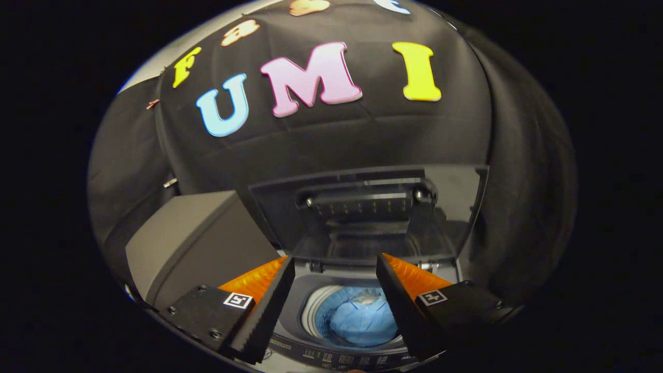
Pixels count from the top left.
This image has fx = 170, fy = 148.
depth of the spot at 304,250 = 0.35 m
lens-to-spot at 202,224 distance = 0.20 m
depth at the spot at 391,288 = 0.10 m
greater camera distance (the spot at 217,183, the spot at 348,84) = The spot at 217,183
